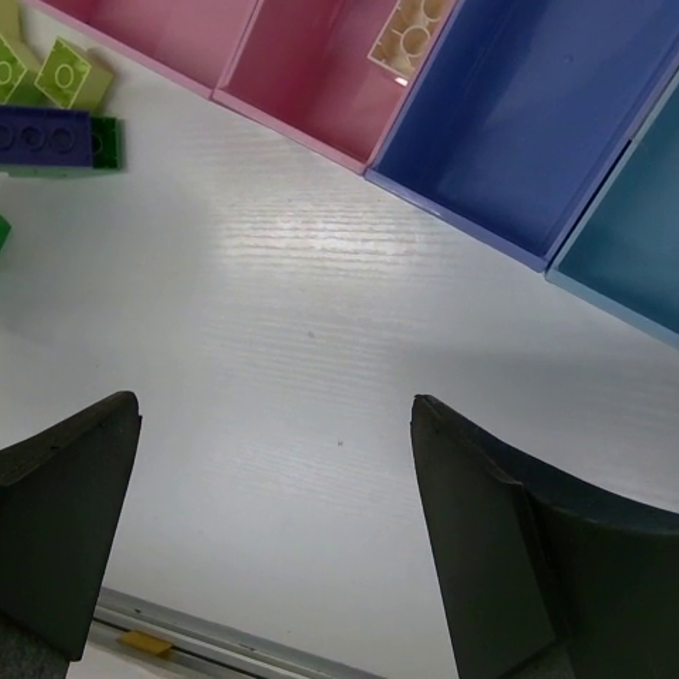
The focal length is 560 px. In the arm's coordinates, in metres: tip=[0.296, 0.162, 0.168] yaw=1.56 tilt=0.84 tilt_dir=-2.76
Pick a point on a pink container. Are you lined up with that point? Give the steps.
Pink container: pixel (186, 38)
Spot straight below the gripper: (402, 342)
Offset right in the image ≈ -0.123 m
Offset up in the image ≈ 0.166 m
Image right, in the arm's axes = (cos(yaw), sin(yaw)) = (cos(1.56), sin(1.56)) = (0.011, 1.000)
Image up, in the arm's axes = (-sin(yaw), cos(yaw)) = (-1.000, 0.011)
Move = offset right × image right + offset up × image up = -0.123 × (0.011, 1.000) + 0.166 × (-1.000, 0.011) = (-0.167, -0.121) m
Goal = tip + move = (0.296, 0.162) + (-0.167, -0.121) = (0.129, 0.041) m
Length of the move = √((-0.167)² + (-0.121)²) = 0.206 m
Lined up (within 0.02 m)? 0.206 ≥ 0.02, so no
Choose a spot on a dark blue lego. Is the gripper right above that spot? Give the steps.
Dark blue lego: pixel (6, 135)
Spot straight below the gripper: (402, 342)
Offset right in the image ≈ -0.207 m
Offset up in the image ≈ 0.112 m
Image right, in the arm's axes = (cos(yaw), sin(yaw)) = (cos(1.56), sin(1.56)) = (0.011, 1.000)
Image up, in the arm's axes = (-sin(yaw), cos(yaw)) = (-1.000, 0.011)
Move = offset right × image right + offset up × image up = -0.207 × (0.011, 1.000) + 0.112 × (-1.000, 0.011) = (-0.114, -0.206) m
Goal = tip + move = (0.296, 0.162) + (-0.114, -0.206) = (0.182, -0.044) m
Length of the move = √((-0.114)² + (-0.206)²) = 0.235 m
Lined up (within 0.02 m)? 0.235 ≥ 0.02, so no
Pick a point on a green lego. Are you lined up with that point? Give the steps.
Green lego: pixel (72, 78)
Spot straight below the gripper: (402, 342)
Offset right in the image ≈ -0.188 m
Offset up in the image ≈ 0.148 m
Image right, in the arm's axes = (cos(yaw), sin(yaw)) = (cos(1.56), sin(1.56)) = (0.011, 1.000)
Image up, in the arm's axes = (-sin(yaw), cos(yaw)) = (-1.000, 0.011)
Move = offset right × image right + offset up × image up = -0.188 × (0.011, 1.000) + 0.148 × (-1.000, 0.011) = (-0.150, -0.186) m
Goal = tip + move = (0.296, 0.162) + (-0.150, -0.186) = (0.146, -0.024) m
Length of the move = √((-0.150)² + (-0.186)²) = 0.239 m
Lined up (within 0.02 m)? 0.239 ≥ 0.02, so no
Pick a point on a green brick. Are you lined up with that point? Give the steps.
Green brick: pixel (3, 81)
Spot straight below the gripper: (402, 342)
Offset right in the image ≈ -0.244 m
Offset up in the image ≈ 0.153 m
Image right, in the arm's axes = (cos(yaw), sin(yaw)) = (cos(1.56), sin(1.56)) = (0.011, 1.000)
Image up, in the arm's axes = (-sin(yaw), cos(yaw)) = (-1.000, 0.011)
Move = offset right × image right + offset up × image up = -0.244 × (0.011, 1.000) + 0.153 × (-1.000, 0.011) = (-0.156, -0.242) m
Goal = tip + move = (0.296, 0.162) + (-0.156, -0.242) = (0.140, -0.080) m
Length of the move = √((-0.156)² + (-0.242)²) = 0.288 m
Lined up (within 0.02 m)? 0.288 ≥ 0.02, so no
